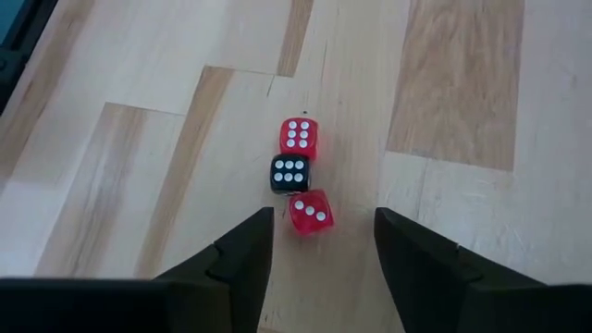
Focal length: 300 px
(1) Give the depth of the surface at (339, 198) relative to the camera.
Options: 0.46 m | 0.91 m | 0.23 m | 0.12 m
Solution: 0.12 m
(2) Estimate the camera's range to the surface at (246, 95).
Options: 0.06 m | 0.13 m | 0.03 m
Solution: 0.13 m
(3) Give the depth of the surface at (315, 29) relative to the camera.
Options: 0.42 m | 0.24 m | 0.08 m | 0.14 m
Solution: 0.14 m
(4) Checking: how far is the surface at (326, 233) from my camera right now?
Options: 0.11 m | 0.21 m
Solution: 0.11 m
